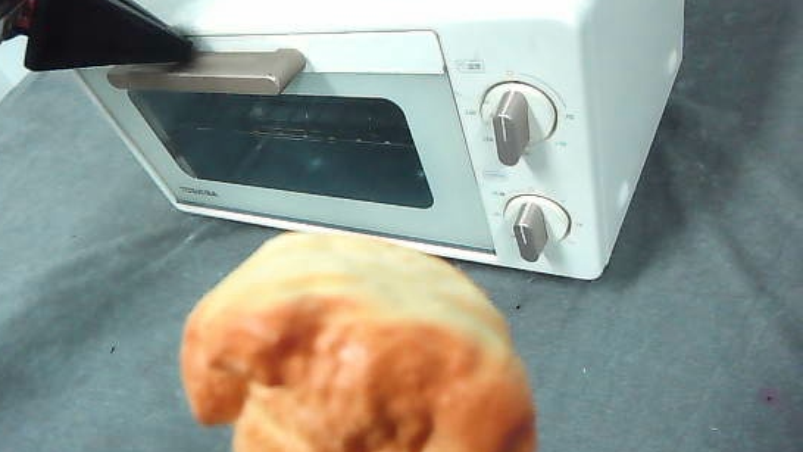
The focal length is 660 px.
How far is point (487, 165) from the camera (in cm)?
35.6
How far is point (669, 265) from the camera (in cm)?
41.4
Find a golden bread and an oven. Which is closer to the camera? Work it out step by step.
Golden bread: pixel (355, 396), depth ≈ 7.9 cm
Oven: pixel (597, 87), depth ≈ 30.5 cm
Depths: 7.9 < 30.5
Closer: golden bread
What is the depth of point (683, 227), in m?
0.43
